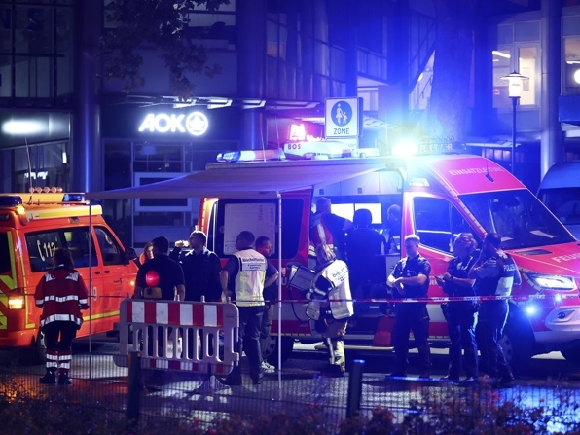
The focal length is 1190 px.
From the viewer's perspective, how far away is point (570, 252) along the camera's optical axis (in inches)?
550

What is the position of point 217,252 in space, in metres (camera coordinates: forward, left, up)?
(15.65, 0.95, -0.46)

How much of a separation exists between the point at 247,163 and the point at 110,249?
8.29 ft

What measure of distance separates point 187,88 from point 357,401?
1936cm

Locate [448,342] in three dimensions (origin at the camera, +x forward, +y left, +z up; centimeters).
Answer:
(1401, -185, -146)

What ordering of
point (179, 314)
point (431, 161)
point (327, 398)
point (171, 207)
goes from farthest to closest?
1. point (171, 207)
2. point (431, 161)
3. point (179, 314)
4. point (327, 398)

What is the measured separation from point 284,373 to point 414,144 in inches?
232

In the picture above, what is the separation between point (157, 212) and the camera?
93.1ft

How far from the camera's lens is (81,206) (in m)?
16.3

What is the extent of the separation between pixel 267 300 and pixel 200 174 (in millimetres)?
2258

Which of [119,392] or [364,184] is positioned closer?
[119,392]

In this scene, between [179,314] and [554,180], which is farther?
[554,180]

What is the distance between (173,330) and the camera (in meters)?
12.0

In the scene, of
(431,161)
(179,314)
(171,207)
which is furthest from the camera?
(171,207)

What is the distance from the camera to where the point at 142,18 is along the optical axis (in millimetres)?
25935

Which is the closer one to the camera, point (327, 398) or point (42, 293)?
point (327, 398)

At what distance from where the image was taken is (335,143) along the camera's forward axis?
1571 cm

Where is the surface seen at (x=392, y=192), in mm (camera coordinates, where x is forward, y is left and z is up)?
(15127, -1296, 320)

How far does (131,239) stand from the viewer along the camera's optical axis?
2805 centimetres

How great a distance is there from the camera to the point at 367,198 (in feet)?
52.3

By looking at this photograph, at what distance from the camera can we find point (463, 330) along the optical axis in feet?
41.7

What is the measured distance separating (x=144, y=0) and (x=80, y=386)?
17.8m

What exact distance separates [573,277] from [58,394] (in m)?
6.66
